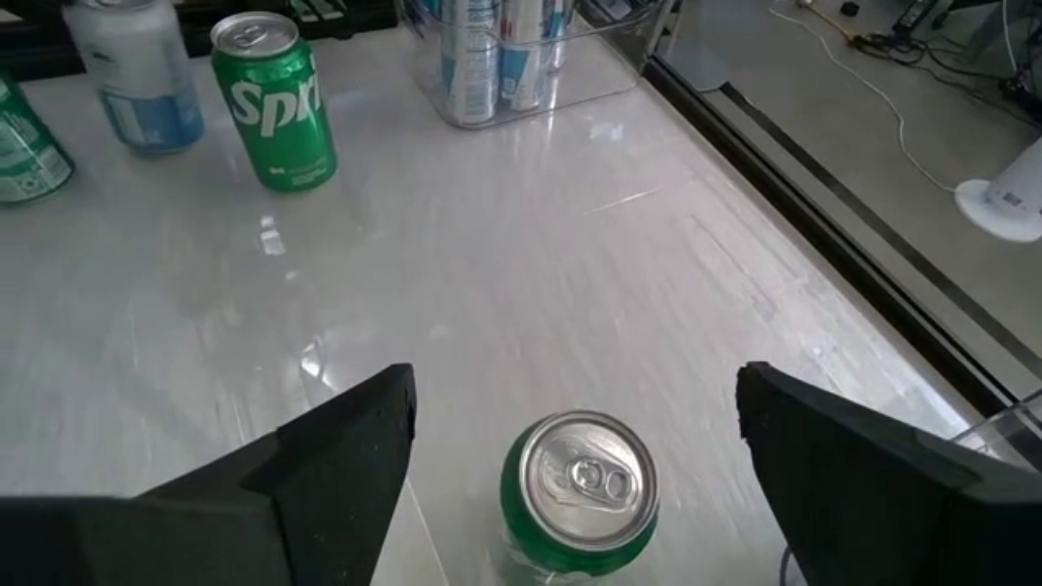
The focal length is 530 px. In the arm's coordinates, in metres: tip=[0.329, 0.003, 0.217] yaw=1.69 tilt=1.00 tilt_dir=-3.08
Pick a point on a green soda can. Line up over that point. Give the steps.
Green soda can: pixel (580, 477)
Where the gripper would land: (535, 518)
Offset right in the image ≈ 0.017 m
Offset up in the image ≈ 0.015 m
Image right, in the arm's axes = (cos(yaw), sin(yaw)) = (cos(1.69), sin(1.69)) = (-0.119, 0.993)
Image up, in the arm's axes = (-sin(yaw), cos(yaw)) = (-0.993, -0.119)
Move = offset right · image right + offset up · image up = 0.017 · (-0.119, 0.993) + 0.015 · (-0.993, -0.119) = (-0.017, 0.015) m
Goal = tip + move = (0.329, 0.003) + (-0.017, 0.015) = (0.312, 0.018) m
Length of the move = √((-0.017)² + 0.015²) = 0.023 m
Lined up before moving (within 0.02 m)? 0.023 ≥ 0.02, so no
